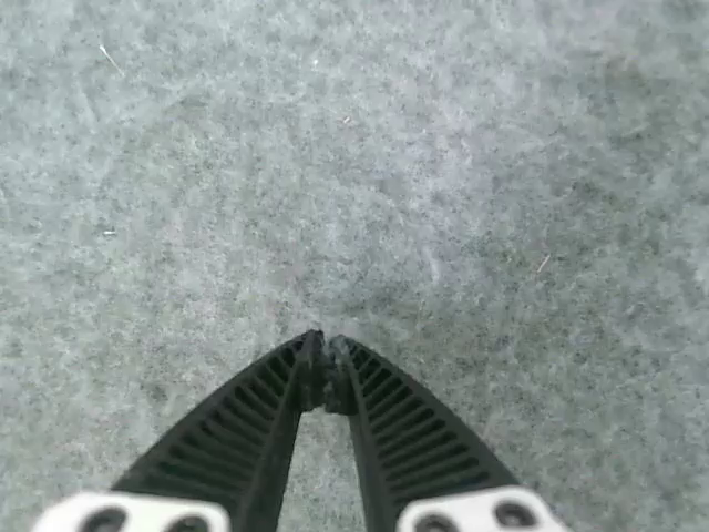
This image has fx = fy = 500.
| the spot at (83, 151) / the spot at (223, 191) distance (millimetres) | 45 |
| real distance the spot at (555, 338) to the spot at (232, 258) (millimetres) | 91 |
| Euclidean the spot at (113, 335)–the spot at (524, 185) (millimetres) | 123 |
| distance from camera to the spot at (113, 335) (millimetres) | 142 |
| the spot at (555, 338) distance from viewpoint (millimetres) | 133 |
